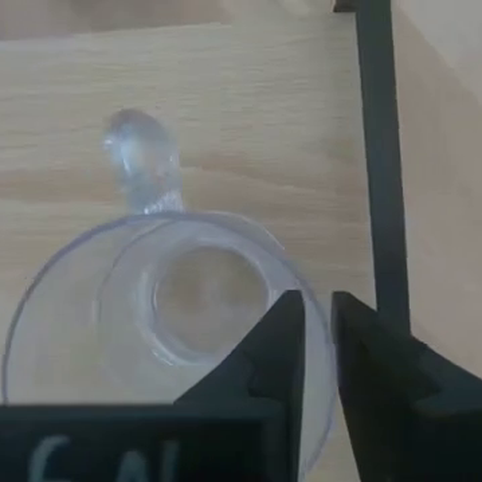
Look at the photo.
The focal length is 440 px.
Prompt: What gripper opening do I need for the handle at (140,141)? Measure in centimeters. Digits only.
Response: 2.6

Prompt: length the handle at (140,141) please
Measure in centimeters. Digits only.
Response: 4.0

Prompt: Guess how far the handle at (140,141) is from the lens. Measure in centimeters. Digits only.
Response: 17.2

